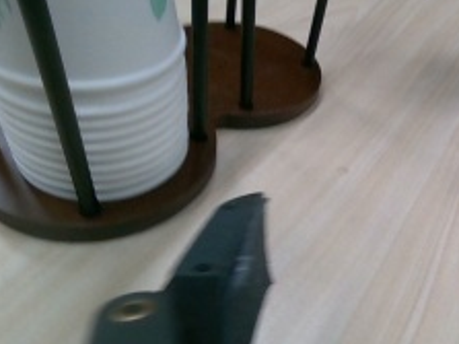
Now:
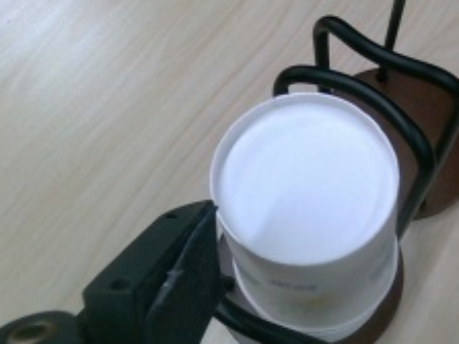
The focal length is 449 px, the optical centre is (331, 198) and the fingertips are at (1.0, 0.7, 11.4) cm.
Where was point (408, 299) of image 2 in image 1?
[218, 190]
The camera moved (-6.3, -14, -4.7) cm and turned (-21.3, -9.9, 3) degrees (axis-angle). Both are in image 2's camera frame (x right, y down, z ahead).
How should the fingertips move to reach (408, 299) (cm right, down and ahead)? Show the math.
Same point in image 1: (218, 190)
Lens distortion: small
Without the rotation = (218, 190) rotated by (21.3, 9.9, -3) degrees = (288, 21)
Disparity in y = 21 - 299 = -278 px
Pixels from centre = 21 - 198 = -177 px
Depth = (focal length * move down - pixels from centre * move ahead) / disparity = (449 * (-14) - (-177) * (-4.7)) / (-278) = (-6286 - 831.9) / (-278) = -7117.9 / (-278) = 25.6 cm
Right of the camera = (x - centre x) * depth / focal length = (408 - 331) * 25.6 / 449 = 4.4 cm
Down from the camera = (y - centre y) * depth / focal length = (299 - 198) * 25.6 / 449 = 5.8 cm
Offset = (right, down, depth) - fingertips = (4.4, 5.8, 25.6) - (1.0, 0.7, 11.4) = (3.4, 5.1, 14.2) cm
Between the fingers? no
